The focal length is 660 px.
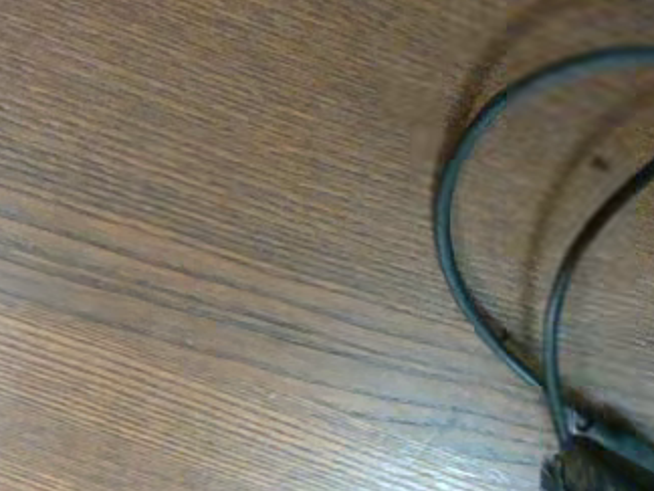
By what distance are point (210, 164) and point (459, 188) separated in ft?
0.214

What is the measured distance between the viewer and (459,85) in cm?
16.9

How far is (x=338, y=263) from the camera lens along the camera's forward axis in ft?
0.586

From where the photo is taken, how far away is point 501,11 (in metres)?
0.166

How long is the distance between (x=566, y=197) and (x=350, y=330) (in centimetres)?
6.7

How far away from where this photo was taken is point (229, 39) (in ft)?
0.528

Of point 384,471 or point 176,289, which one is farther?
point 384,471

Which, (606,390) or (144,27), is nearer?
(144,27)

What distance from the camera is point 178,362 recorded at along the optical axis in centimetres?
18.2

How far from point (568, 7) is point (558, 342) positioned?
89mm

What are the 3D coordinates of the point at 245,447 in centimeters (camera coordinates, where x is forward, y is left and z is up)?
(19.1, 2.4, -5.9)

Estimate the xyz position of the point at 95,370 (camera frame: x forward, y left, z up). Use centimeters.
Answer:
(18.0, 6.6, -3.6)

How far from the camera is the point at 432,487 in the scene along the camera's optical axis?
0.200 meters

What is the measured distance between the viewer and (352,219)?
0.577 feet

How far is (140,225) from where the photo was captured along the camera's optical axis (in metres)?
0.171

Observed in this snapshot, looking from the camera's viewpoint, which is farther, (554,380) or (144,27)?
(554,380)

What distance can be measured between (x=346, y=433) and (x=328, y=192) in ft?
0.232

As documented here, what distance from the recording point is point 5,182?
16.4 centimetres

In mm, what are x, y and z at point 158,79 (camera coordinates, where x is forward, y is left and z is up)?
(162, 43, 42)

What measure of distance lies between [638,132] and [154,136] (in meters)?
0.124

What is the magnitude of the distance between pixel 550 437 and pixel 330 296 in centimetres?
7.8
